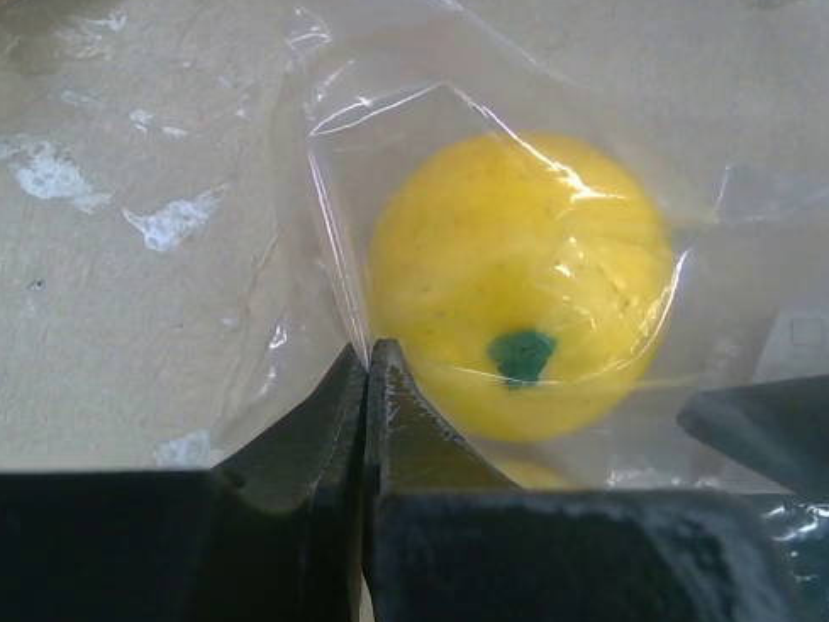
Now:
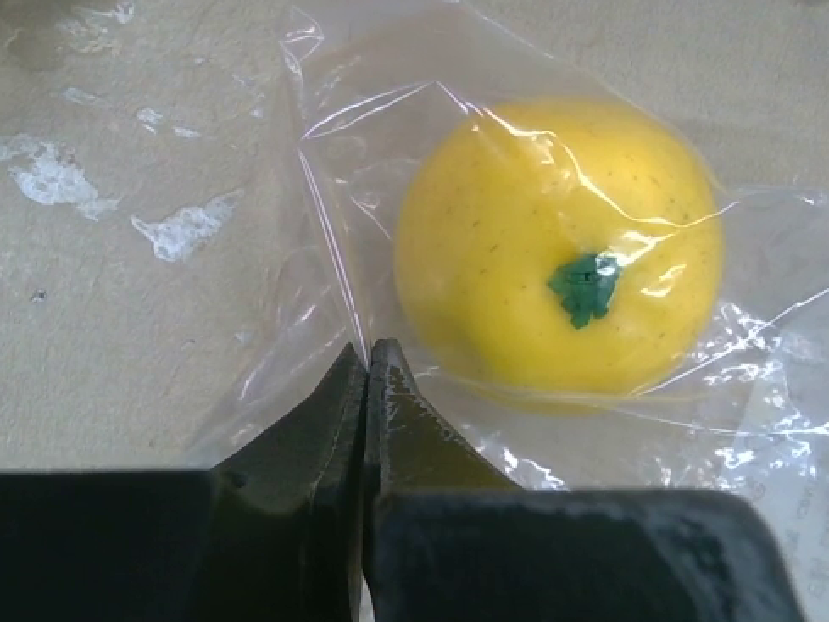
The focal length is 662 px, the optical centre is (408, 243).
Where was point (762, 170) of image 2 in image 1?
[722, 163]
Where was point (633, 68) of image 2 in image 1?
[597, 69]
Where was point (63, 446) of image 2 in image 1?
[59, 425]
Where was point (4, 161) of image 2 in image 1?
[4, 159]
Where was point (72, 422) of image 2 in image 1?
[67, 403]
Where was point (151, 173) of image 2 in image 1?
[142, 169]
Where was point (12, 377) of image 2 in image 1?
[12, 360]
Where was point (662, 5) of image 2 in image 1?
[623, 10]
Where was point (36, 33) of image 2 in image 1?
[34, 40]
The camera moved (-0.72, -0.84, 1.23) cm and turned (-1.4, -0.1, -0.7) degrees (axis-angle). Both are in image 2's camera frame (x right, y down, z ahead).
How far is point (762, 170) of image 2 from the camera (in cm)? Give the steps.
Same point in image 1: (722, 163)
Lens distortion: small
With the camera's turn undone = (722, 163) rotated by (1.4, 0.1, 0.7) degrees = (725, 150)
Disparity in x = 725 - 762 = -37 px
Pixels from centre = 725 - 408 = 317 px
Depth = (focal length * move right - pixels from centre * move ahead) / disparity = (662 * (-0.72) - 317 * 1.23) / (-37) = (-476.64 - 389.91) / (-37) = -866.55 / (-37) = 23.4 cm
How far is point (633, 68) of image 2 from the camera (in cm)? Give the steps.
Same point in image 1: (597, 69)
Lens distortion: small
With the camera's turn undone = (597, 69) rotated by (1.4, 0.1, 0.7) degrees = (602, 54)
Disparity in x = 602 - 633 = -31 px
Pixels from centre = 602 - 408 = 194 px
Depth = (focal length * move right - pixels from centre * move ahead) / disparity = (662 * (-0.72) - 194 * 1.23) / (-31) = (-476.64 - 238.62) / (-31) = -715.26 / (-31) = 23.1 cm
